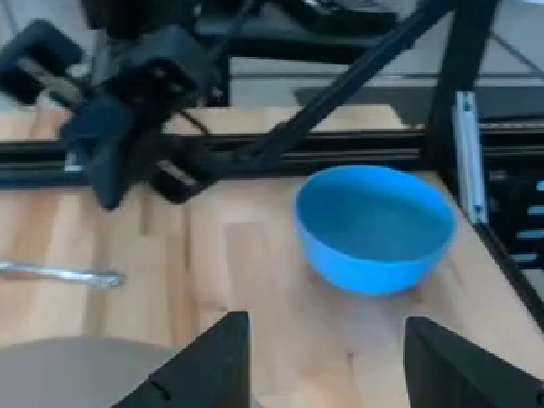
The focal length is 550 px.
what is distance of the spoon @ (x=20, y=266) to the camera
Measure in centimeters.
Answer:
51.7 cm
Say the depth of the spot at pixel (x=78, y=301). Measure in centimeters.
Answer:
48.8 cm
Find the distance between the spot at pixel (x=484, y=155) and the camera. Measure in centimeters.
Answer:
69.2 cm
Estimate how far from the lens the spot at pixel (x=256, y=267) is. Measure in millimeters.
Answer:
533 mm
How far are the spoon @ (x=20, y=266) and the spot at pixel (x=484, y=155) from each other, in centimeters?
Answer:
55.2 cm
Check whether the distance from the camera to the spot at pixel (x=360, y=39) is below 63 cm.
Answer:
no
